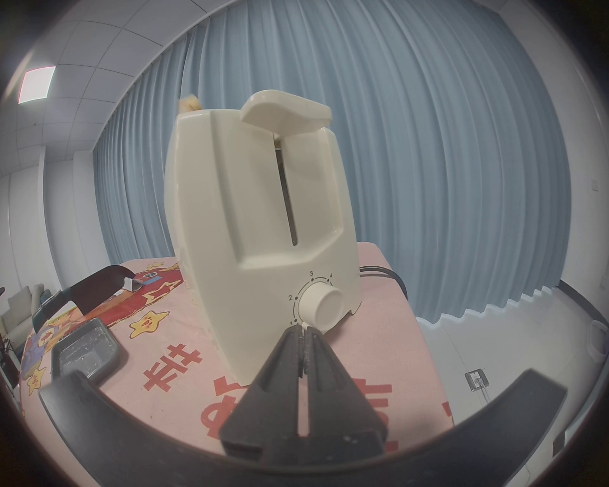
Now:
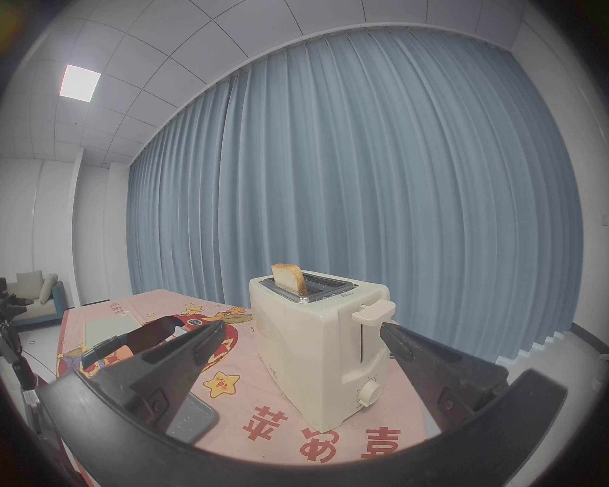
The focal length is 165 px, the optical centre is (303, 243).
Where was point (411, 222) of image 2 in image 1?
[388, 156]
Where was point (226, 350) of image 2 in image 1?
[169, 290]
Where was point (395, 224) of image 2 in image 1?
[370, 158]
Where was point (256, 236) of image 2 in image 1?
hidden
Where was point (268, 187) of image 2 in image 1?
hidden
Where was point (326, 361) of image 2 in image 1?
[187, 198]
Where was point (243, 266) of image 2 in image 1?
hidden
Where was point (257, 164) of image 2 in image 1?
hidden
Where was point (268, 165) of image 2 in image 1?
hidden
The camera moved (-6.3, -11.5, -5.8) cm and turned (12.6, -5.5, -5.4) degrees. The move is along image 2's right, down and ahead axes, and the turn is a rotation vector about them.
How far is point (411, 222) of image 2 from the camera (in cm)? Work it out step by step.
Match in image 1: (388, 156)
Lens distortion: too large to triangulate
Depth by eye ≈ 79.6 cm
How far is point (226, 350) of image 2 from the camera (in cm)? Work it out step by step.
Match in image 1: (169, 290)
Lens distortion: too large to triangulate
Depth by eye ≈ 30.0 cm
